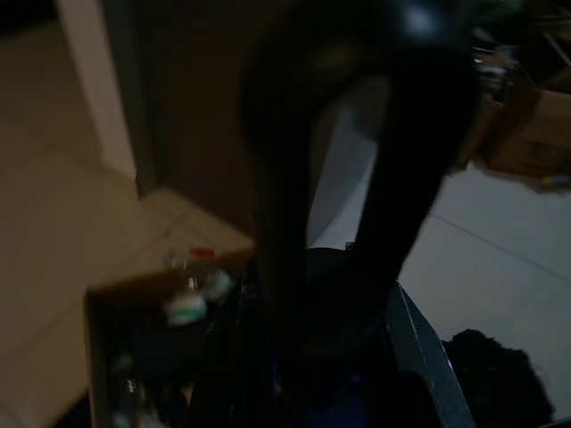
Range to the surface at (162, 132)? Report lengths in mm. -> 944 mm
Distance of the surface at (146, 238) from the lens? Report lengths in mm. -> 903 mm
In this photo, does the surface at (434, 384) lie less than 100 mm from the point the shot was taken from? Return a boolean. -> true
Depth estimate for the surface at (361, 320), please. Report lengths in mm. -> 67 mm
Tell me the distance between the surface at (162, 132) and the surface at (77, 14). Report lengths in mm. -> 326 mm
